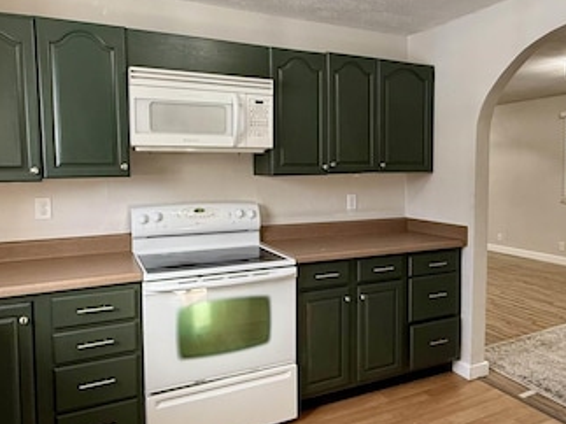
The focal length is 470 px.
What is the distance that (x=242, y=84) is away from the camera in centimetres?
264

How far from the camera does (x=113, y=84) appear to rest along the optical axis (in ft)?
8.07

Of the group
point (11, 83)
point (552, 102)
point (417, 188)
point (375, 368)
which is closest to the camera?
point (11, 83)

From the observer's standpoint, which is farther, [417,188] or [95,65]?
[417,188]

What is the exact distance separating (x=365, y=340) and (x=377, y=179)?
126 centimetres

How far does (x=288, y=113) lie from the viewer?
2.84 meters

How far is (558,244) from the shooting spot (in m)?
6.23

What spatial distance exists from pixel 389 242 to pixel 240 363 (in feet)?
3.99

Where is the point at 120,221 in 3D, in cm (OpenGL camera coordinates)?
(-92, -5, -282)

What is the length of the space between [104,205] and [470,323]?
7.90 feet

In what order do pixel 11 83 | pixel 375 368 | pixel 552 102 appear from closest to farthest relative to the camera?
1. pixel 11 83
2. pixel 375 368
3. pixel 552 102

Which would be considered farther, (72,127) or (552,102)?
(552,102)

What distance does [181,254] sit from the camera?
107 inches

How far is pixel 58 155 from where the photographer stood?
2.41 meters

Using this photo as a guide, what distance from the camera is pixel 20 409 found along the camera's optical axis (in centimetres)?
216

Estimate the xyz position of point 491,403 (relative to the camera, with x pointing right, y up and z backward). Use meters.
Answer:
(1.26, -1.14, -2.71)

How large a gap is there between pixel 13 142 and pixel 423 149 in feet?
8.07

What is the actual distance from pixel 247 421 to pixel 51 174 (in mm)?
1595

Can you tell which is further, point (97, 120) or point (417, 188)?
point (417, 188)

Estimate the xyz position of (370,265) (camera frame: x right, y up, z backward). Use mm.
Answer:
(547, -319, -2791)

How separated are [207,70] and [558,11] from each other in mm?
1940

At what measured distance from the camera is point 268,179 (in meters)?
3.15

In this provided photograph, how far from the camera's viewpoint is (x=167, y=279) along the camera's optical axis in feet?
7.51
